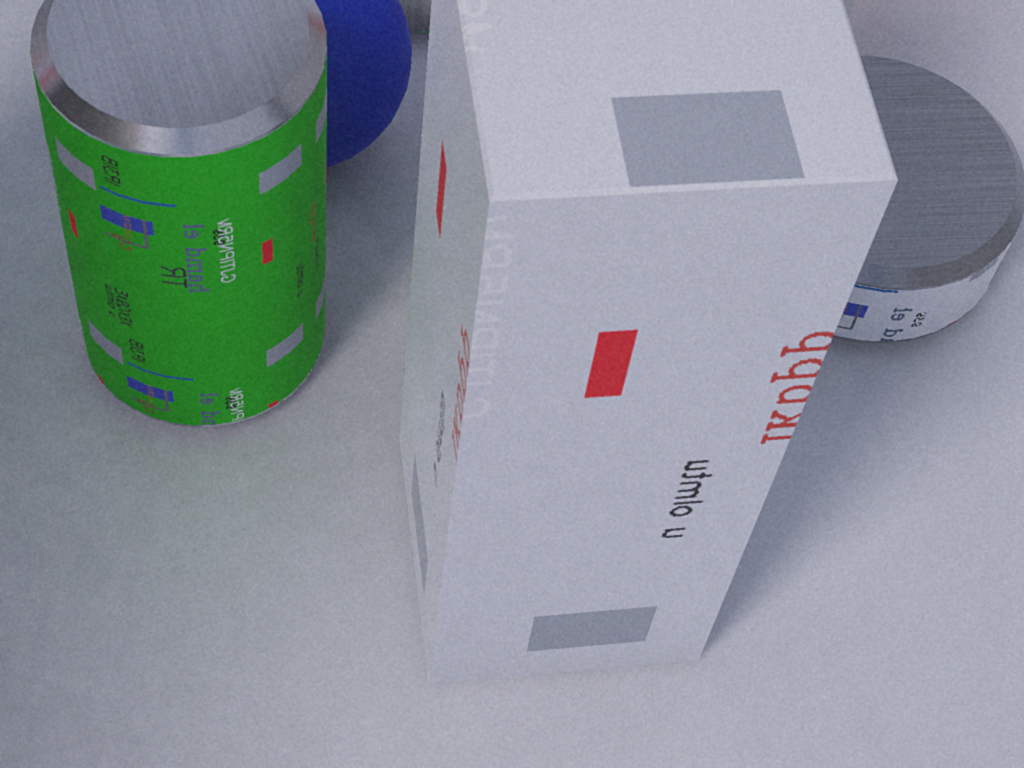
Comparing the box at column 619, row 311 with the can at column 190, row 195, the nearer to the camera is the box.
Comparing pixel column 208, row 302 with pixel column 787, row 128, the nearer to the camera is pixel column 787, row 128.
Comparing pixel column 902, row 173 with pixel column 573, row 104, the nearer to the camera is pixel column 573, row 104.
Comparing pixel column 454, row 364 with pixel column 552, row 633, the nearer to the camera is pixel column 454, row 364.
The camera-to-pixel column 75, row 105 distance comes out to 40.7 centimeters.
